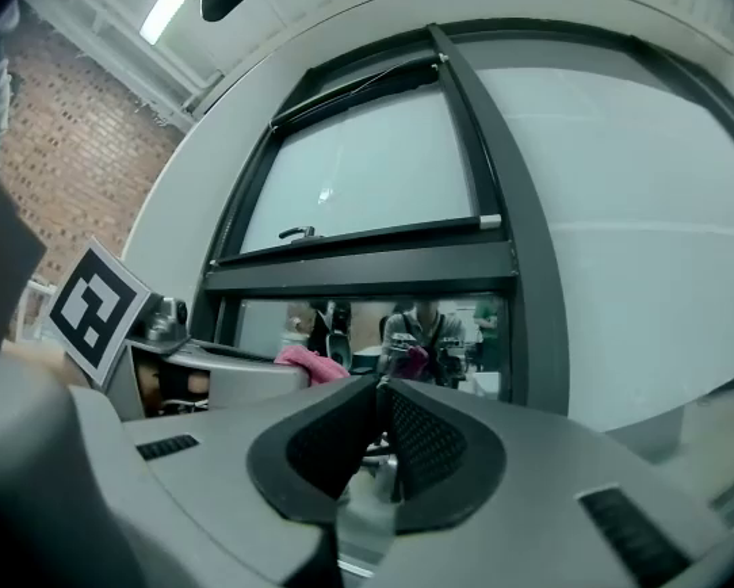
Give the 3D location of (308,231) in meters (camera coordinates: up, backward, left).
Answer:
(0.164, -0.516, 0.157)

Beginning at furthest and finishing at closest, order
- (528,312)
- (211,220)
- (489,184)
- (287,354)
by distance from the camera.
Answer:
(211,220) → (489,184) → (528,312) → (287,354)

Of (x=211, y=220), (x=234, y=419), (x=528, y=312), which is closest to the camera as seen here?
(x=234, y=419)

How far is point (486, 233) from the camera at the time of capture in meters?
0.315

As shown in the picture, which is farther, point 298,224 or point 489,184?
point 298,224

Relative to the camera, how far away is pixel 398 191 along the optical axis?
48.9cm

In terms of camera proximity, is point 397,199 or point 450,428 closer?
point 450,428

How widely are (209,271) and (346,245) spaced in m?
0.587

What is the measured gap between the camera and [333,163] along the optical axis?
0.635 metres

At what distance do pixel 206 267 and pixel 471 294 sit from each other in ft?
2.792

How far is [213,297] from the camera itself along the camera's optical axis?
671mm

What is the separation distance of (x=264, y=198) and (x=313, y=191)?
281 mm

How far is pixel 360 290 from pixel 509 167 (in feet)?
1.250

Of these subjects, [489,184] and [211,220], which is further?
[211,220]

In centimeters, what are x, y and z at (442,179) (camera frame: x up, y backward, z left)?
(28.6, -44.4, -18.6)

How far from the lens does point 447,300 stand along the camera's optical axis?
402 mm

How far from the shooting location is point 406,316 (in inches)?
17.22

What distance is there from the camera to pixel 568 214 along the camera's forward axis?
0.975 ft

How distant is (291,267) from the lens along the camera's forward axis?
481 mm

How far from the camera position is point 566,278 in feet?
0.929

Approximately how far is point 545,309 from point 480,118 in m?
0.438

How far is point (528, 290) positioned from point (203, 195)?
1019 mm

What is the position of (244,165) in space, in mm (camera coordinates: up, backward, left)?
(568, -760, 569)
